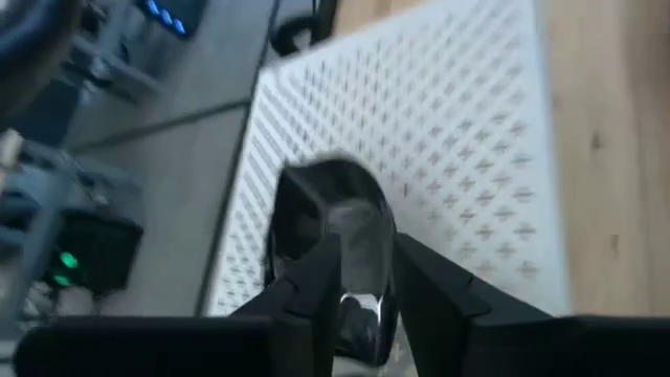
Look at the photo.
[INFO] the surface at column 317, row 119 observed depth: 241 mm
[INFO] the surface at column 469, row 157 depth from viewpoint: 165 mm
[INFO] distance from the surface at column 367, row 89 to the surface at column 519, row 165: 108 mm
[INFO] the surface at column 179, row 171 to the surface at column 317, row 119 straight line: 2541 mm
